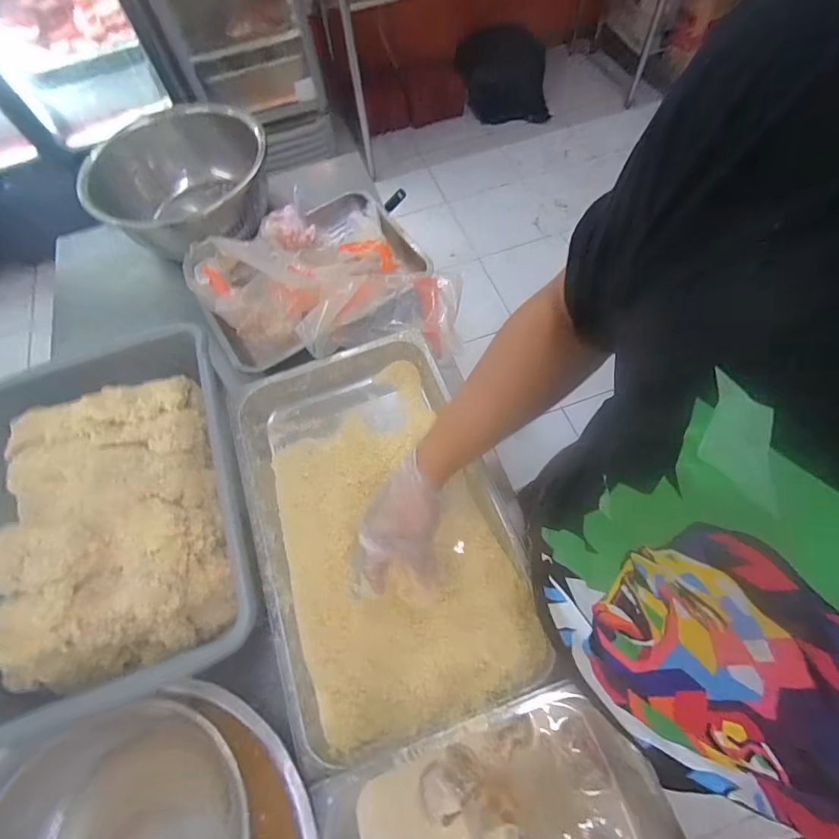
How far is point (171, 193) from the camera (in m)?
0.789
